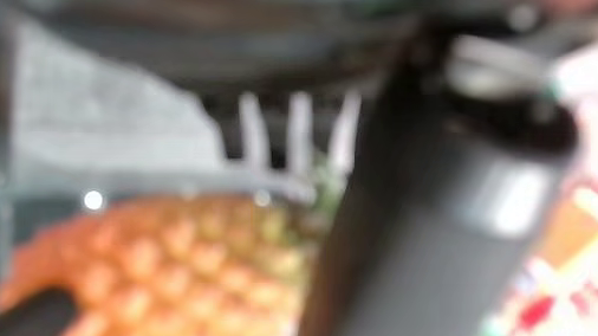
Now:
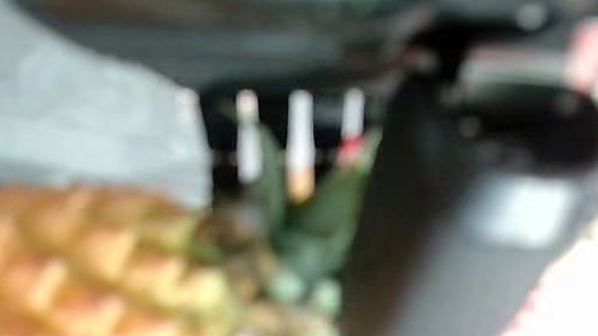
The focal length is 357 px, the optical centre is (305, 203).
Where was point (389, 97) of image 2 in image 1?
on the gripper
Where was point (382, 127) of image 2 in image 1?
on the gripper
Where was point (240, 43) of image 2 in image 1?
on the gripper
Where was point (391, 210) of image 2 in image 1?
on the gripper
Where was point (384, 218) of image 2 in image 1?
on the gripper
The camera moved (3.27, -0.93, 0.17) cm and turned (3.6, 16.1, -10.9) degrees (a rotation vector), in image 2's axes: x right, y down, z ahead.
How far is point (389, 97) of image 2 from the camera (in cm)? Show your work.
Same point in image 1: it moves with the camera, so can't triangulate
Estimated depth ~ 6.7 cm
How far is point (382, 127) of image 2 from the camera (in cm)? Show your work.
Same point in image 1: it moves with the camera, so can't triangulate
Estimated depth ~ 6.6 cm
